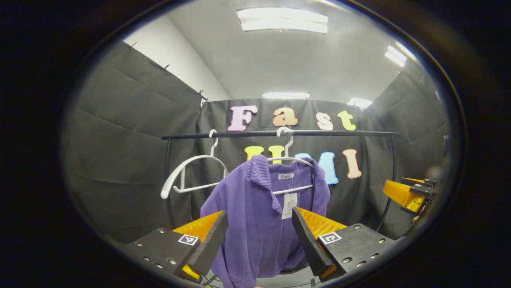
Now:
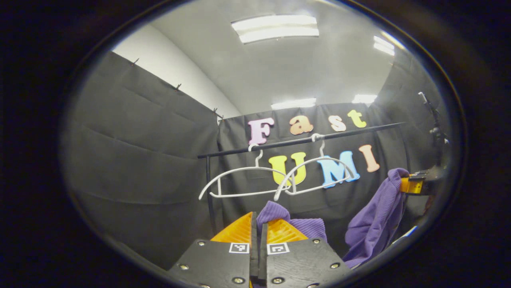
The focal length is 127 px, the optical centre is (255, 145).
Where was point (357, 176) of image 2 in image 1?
[336, 180]
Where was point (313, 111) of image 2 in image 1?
[301, 105]
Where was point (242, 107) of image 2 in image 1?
[233, 92]
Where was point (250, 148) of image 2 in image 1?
[211, 134]
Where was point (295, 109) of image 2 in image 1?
[282, 100]
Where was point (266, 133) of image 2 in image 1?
[247, 120]
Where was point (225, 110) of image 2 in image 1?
[212, 93]
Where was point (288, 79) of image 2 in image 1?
[284, 70]
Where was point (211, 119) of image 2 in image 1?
[194, 101]
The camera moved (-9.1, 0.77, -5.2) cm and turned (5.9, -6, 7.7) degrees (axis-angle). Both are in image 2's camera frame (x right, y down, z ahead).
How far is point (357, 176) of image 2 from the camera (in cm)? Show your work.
Match in image 1: (336, 180)
Lens distortion: too large to triangulate
Depth by eye ~ 77.2 cm
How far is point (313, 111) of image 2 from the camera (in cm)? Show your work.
Match in image 1: (301, 105)
Lens distortion: too large to triangulate
Depth by eye ~ 126.7 cm
